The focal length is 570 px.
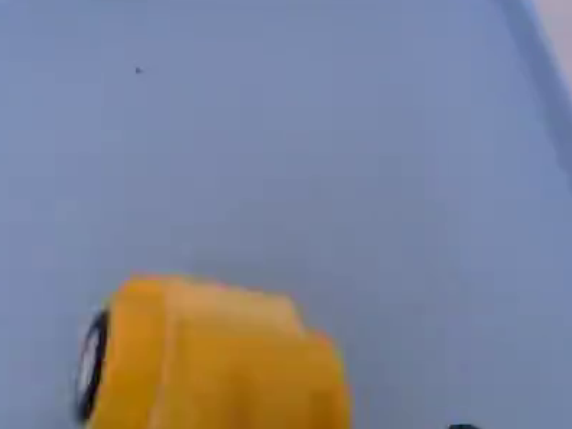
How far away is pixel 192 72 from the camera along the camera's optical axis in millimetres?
206

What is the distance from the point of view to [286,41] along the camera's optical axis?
8.74 inches

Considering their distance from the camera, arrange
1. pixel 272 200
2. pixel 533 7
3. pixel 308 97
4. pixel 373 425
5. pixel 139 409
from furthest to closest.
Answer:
pixel 533 7
pixel 308 97
pixel 272 200
pixel 373 425
pixel 139 409

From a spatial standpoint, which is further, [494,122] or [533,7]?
[533,7]

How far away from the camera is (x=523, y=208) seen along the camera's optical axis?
21.7cm

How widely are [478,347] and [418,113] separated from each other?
0.293 ft

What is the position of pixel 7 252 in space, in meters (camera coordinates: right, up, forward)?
(-0.084, -0.011, 0.163)

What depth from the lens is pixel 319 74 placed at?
8.66 inches

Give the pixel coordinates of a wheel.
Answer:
(93,363)

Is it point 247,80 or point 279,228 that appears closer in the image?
point 279,228

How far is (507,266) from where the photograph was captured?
0.205m

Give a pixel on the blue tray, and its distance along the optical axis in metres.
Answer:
(259, 114), 0.206 metres

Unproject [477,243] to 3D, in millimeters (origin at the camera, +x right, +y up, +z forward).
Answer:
(66, -10, 206)

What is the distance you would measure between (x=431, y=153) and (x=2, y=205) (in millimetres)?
150

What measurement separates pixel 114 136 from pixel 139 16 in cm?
5.1

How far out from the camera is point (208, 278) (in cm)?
17.7

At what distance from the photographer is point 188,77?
0.205 m

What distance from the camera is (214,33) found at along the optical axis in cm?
21.5
